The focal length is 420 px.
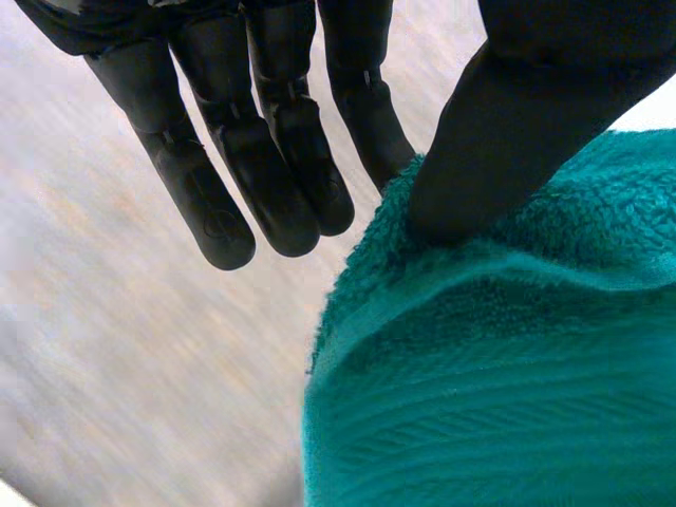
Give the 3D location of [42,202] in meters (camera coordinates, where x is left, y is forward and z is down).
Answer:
(0.360, 0.499, -0.067)

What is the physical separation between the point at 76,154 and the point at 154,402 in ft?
1.069

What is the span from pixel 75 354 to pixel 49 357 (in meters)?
0.029

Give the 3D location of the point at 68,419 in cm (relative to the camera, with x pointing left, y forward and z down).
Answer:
(33.2, 50.3, 20.0)

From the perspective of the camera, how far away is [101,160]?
514mm

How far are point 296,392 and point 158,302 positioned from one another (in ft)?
0.709

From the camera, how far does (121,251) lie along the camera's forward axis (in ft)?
1.702

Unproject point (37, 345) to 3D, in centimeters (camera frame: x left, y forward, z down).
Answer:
(36.4, 49.7, 10.8)

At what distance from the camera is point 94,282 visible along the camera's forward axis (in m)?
0.511

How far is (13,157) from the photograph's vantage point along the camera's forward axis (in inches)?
19.39

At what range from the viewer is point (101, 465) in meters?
0.511

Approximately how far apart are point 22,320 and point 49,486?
0.204 meters

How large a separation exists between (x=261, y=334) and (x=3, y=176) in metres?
0.363

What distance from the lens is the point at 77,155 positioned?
20.00 inches

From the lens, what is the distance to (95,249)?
512 millimetres

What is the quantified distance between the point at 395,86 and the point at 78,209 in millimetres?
455

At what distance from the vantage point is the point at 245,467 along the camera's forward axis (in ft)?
1.804

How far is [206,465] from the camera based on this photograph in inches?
21.21
